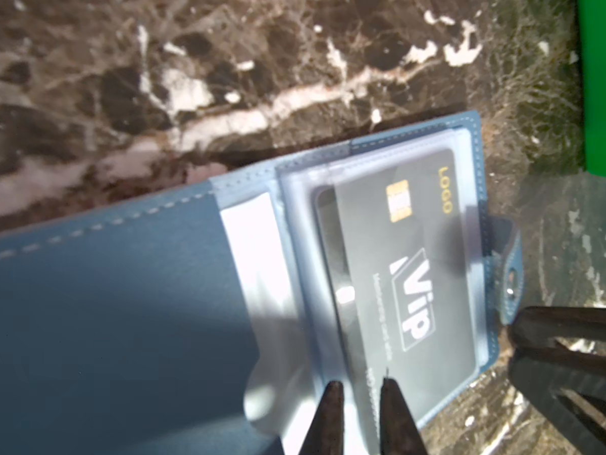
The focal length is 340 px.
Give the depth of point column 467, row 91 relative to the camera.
roughly 121 mm

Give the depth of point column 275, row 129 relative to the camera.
roughly 94 mm

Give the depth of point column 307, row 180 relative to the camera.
roughly 90 mm

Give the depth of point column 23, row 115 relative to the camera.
roughly 74 mm

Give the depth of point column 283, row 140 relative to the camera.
roughly 95 mm

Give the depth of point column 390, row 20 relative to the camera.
roughly 103 mm

